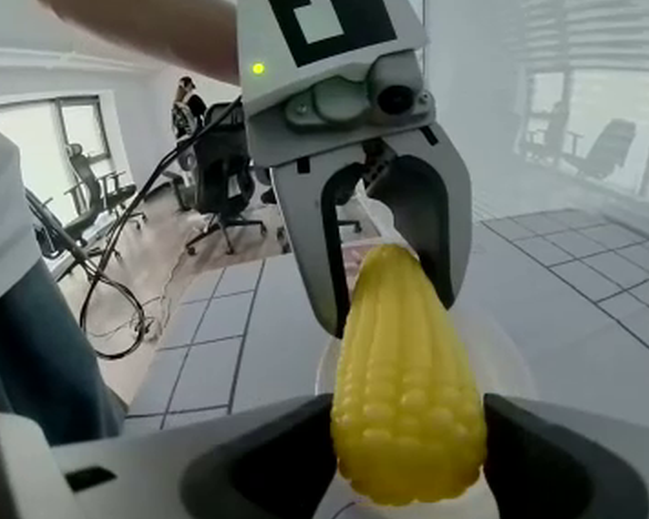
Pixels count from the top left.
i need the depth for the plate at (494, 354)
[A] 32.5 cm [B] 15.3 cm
B
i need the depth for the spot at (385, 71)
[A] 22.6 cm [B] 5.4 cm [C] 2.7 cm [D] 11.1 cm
D
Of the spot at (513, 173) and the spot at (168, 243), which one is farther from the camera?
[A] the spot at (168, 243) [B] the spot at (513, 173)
A
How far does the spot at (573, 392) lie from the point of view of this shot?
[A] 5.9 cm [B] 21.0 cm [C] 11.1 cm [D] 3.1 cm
C
